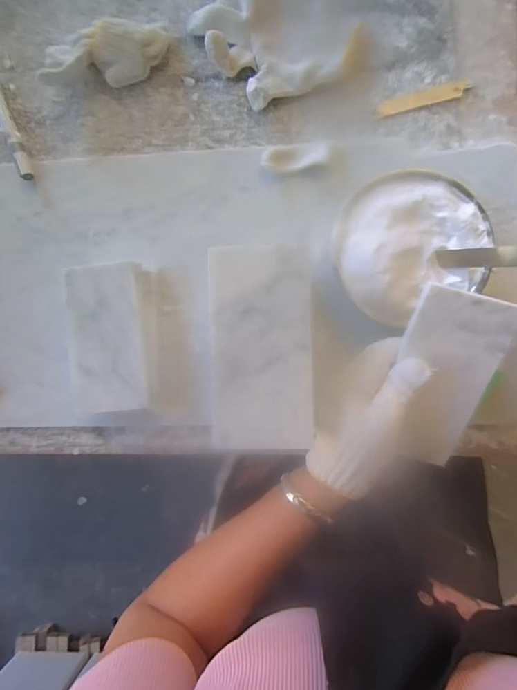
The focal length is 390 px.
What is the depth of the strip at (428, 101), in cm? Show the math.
Edges: (377, 110), (471, 85)
Actual size ≈ 10.4 cm
Apparent size = √((471 − 377)² + (110 − 85)²) = 97 px
Depth = focal length × actual size ÷ apparent size = 390 × 10.4 ÷ 97 = 41.8 cm
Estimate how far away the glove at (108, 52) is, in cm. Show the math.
Edges: (45, 50), (164, 58)
Actual size ≈ 12.9 cm
Apparent size = √((164 − 45)² + (58 − 50)²) = 119 px
Depth = focal length × actual size ÷ apparent size = 390 × 12.9 ÷ 119 = 42.3 cm
